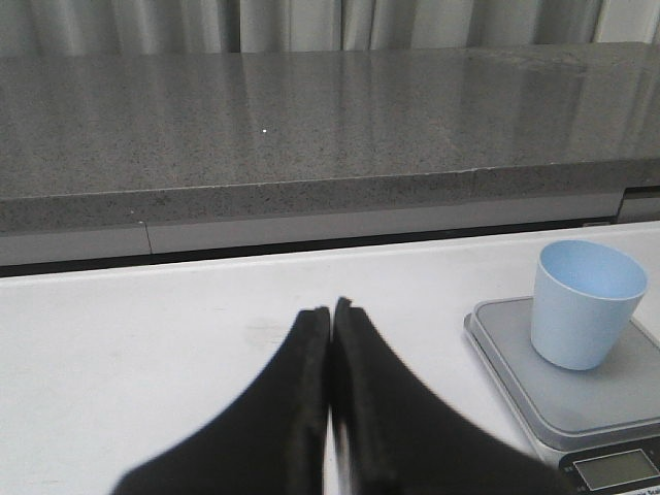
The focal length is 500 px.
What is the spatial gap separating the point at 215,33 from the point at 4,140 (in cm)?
51.7

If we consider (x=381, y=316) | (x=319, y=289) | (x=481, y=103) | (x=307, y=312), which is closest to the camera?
(x=307, y=312)

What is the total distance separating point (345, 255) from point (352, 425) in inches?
20.33

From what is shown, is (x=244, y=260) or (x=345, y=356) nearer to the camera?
(x=345, y=356)

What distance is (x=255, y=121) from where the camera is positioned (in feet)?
2.33

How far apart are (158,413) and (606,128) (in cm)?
65.2

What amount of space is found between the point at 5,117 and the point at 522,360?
731 mm

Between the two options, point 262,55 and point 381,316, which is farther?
point 262,55

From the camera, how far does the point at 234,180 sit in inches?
21.71

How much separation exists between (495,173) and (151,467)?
57.6 centimetres

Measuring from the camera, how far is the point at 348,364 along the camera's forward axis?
9.4cm

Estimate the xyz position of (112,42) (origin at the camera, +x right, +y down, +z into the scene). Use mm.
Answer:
(-453, -378, 1059)

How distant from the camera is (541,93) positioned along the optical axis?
2.731 feet

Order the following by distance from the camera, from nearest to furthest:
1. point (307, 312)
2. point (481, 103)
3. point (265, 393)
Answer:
point (265, 393) < point (307, 312) < point (481, 103)

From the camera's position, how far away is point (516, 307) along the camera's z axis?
0.47 m

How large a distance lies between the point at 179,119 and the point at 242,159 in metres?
0.17

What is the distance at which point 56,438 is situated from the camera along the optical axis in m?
0.39

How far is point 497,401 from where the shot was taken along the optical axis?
42.2cm

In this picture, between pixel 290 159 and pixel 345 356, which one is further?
pixel 290 159

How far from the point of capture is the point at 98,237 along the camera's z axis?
0.56 m

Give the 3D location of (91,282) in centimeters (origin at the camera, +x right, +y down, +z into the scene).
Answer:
(-26.0, 6.2, 55.2)

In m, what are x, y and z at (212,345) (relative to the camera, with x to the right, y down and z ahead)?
(-0.110, 0.113, 0.472)

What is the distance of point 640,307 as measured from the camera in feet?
1.72
